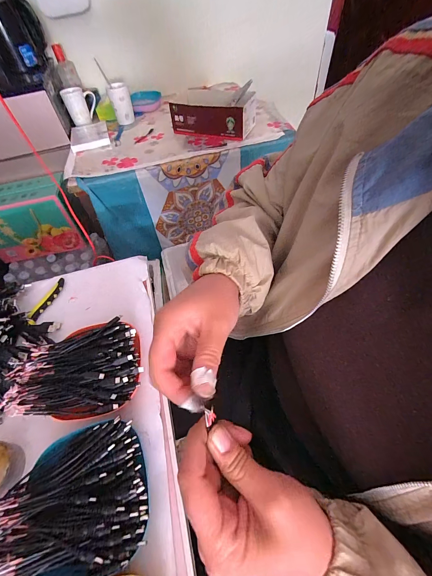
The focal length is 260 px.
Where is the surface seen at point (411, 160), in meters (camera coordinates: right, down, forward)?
(0.123, -0.082, 0.165)

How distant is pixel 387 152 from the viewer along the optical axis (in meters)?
0.177

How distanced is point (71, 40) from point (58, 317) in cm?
96.7

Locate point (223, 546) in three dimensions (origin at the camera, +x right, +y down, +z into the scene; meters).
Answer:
(0.003, 0.146, 0.160)

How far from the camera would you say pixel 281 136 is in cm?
78.6

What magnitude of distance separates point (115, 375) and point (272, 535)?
0.258 m

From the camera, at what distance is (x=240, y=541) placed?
16.2 centimetres

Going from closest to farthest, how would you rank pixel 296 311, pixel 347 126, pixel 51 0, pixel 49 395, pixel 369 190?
pixel 369 190 → pixel 347 126 → pixel 296 311 → pixel 49 395 → pixel 51 0

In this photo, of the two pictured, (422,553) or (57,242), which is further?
(57,242)

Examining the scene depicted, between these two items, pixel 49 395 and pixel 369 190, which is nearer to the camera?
pixel 369 190

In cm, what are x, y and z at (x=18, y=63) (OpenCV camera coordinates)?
(-63.0, -71.6, 74.9)

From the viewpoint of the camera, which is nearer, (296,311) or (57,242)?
(296,311)

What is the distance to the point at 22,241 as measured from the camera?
893 mm

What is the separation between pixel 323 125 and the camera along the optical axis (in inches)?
9.30

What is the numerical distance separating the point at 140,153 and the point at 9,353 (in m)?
0.652

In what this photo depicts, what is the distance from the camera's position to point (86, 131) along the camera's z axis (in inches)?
33.44

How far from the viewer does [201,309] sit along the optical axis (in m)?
0.226

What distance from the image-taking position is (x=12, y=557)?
10.18 inches

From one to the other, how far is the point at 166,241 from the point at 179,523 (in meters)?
0.788

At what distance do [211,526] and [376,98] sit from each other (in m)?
0.302

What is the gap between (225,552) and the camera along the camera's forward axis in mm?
159

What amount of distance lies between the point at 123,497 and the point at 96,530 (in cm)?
3.3

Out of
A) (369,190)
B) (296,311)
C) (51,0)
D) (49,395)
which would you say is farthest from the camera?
(51,0)
